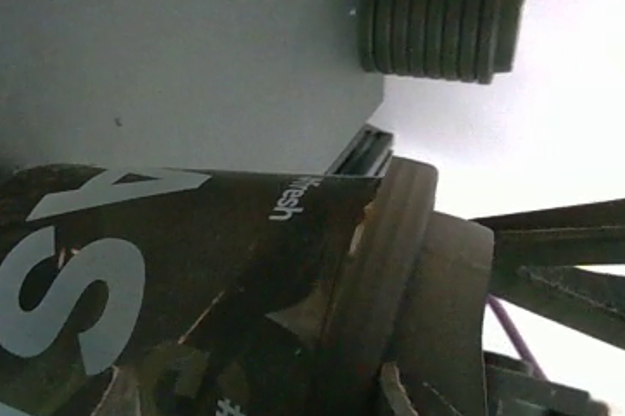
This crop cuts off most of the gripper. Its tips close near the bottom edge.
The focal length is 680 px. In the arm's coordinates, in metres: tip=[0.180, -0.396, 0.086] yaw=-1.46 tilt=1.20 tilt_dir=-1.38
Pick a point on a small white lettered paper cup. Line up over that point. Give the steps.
Small white lettered paper cup: pixel (66, 290)
Where the gripper would land: (176, 388)
Offset right in the image ≈ 0.011 m (as if seen from straight overhead; perspective puts the point's pixel left of the landing spot)
Offset up in the image ≈ 0.005 m
Image right, in the arm's axes = (cos(yaw), sin(yaw)) = (cos(-1.46), sin(-1.46)) = (0.111, -0.994)
Image up, in the arm's axes = (-sin(yaw), cos(yaw)) = (0.994, 0.111)
Move = offset right × image right + offset up × image up = 0.011 × (0.111, -0.994) + 0.005 × (0.994, 0.111) = (0.006, -0.010) m
New position = tip + move = (0.180, -0.396) + (0.006, -0.010) = (0.186, -0.406) m
Distance to move = √(0.006² + (-0.010)²) = 0.012 m
Lined up to begin with (within 0.02 m)? 0.012 < 0.02, so yes
